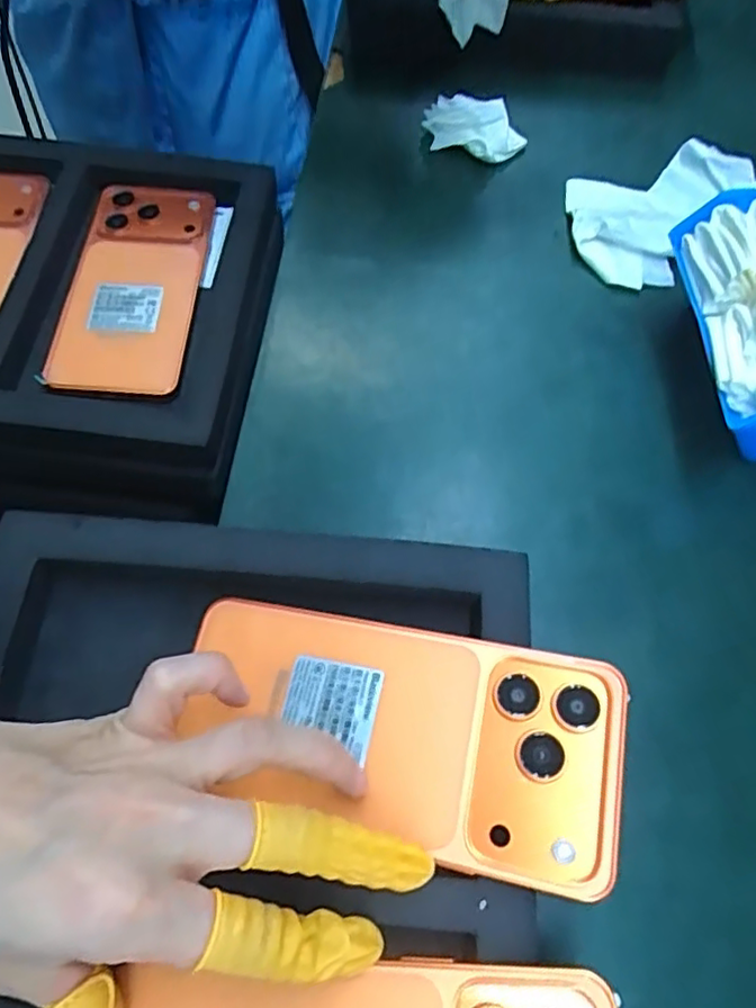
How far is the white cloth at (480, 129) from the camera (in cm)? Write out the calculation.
Edge pixels: (423, 128), (525, 138)
Physical span parallel to the image plane ≈ 6.5 cm
Apparent span = sqrt((525 - 423)^2 + (138 - 128)^2) = 102 px
Focal length ≈ 660 px
Distance = focal length * physical span / apparent span = 660 * 6.5 / 102 = 42.1 cm
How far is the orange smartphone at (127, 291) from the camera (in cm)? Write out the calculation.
Edge pixels: (151, 187), (106, 393)
Physical span parallel to the image plane ≈ 13.2 cm
Apparent span = sqrt((151 - 106)^2 + (393 - 187)^2) = 211 px
Distance = focal length * physical span / apparent span = 660 * 13.2 / 211 = 41.3 cm
